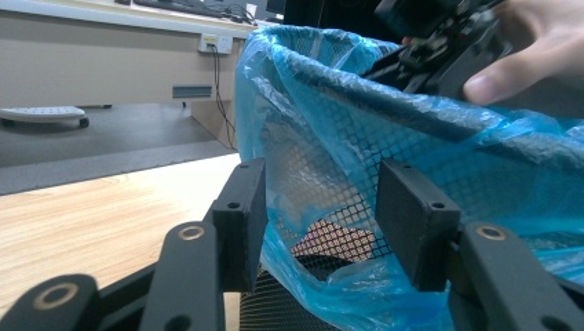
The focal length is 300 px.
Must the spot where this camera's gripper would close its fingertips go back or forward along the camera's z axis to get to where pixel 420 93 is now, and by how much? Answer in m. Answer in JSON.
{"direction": "forward", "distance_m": 0.058}

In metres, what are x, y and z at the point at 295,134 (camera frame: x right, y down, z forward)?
(0.001, -0.015, 0.144)

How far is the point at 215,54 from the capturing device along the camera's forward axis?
1.557 meters

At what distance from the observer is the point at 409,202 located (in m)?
0.081

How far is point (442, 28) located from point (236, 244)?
17.6 cm

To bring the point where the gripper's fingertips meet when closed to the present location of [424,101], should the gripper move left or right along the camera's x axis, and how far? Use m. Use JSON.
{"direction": "right", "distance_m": 0.033}

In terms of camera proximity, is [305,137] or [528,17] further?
[528,17]

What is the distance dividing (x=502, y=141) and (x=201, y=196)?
1.392 feet

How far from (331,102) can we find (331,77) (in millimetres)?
18

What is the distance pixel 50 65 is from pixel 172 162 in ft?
2.219

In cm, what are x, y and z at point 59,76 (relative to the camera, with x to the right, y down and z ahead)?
(-94.9, -36.3, 120.8)

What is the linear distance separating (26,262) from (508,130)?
0.425m

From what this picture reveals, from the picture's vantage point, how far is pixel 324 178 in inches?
5.70

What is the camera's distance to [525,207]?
0.096m

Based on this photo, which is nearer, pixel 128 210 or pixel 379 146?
pixel 379 146

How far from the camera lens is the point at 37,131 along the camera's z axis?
1631 millimetres

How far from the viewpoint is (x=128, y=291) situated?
6.2 centimetres

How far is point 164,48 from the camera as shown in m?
1.395

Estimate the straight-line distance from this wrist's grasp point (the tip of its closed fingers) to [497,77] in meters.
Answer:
0.127

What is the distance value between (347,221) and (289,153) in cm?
4.3

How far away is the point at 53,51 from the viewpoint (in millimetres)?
1153

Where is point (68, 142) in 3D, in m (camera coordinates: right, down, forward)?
(-1.217, -0.125, 1.607)

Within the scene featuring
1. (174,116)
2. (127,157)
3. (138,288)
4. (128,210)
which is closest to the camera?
(138,288)

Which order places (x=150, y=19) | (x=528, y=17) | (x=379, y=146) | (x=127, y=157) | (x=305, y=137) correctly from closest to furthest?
1. (x=379, y=146)
2. (x=305, y=137)
3. (x=528, y=17)
4. (x=150, y=19)
5. (x=127, y=157)

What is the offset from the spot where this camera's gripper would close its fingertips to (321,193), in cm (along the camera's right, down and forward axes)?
(0.5, 0.6, 3.5)

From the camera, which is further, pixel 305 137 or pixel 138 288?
pixel 305 137

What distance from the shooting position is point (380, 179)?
0.340 ft
